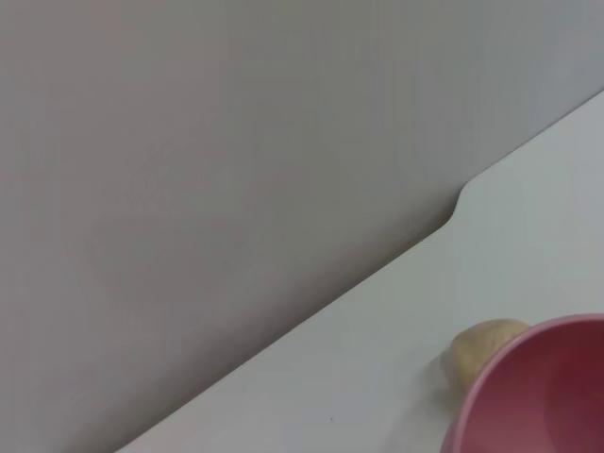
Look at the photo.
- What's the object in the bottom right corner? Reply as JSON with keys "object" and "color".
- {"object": "round-rimmed container, likely a cup or bowl", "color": "pink"}
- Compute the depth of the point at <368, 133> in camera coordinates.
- 39.9 centimetres
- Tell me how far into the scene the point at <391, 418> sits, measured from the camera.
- 36.2 centimetres
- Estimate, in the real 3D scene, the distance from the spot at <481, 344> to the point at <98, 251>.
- 22.9 centimetres
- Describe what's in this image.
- A pink, round-rimmed object, probably a cup or bowl, is partly in view on a white surface with a beige rounded object behind it, next to a large plain grey area.
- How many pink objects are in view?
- Just one
